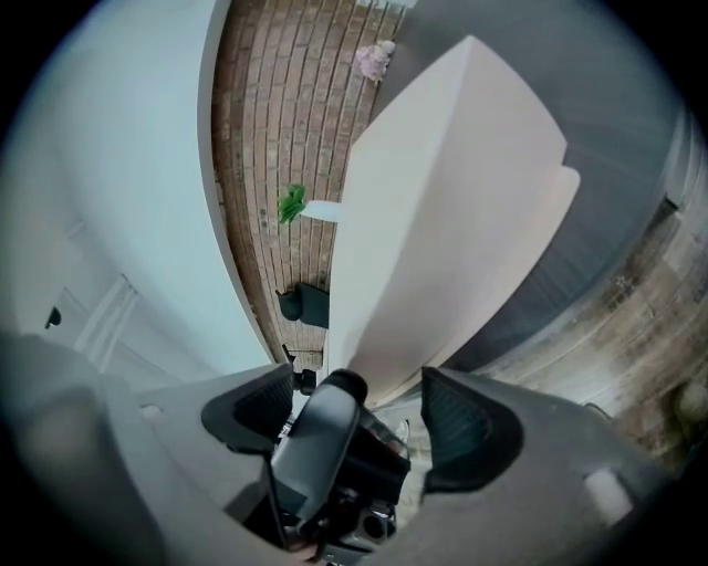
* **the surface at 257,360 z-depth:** 200.5 cm.
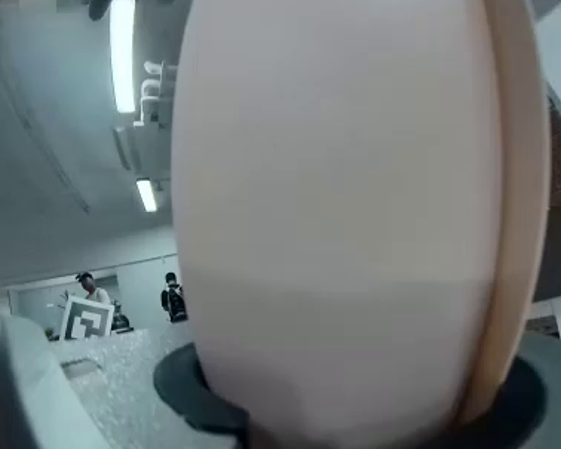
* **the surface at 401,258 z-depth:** 5.6 cm.
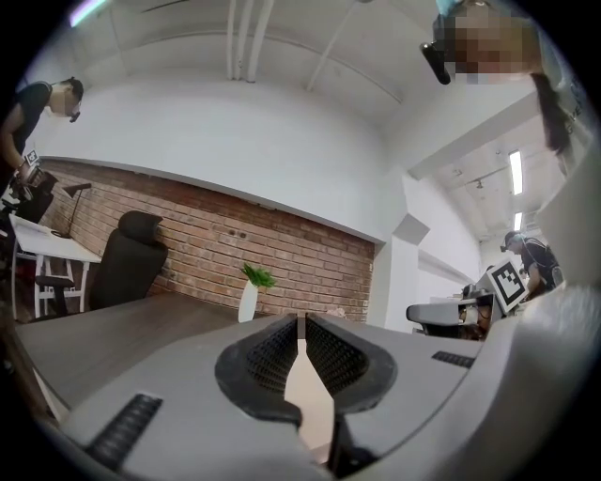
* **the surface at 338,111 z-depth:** 131.3 cm.
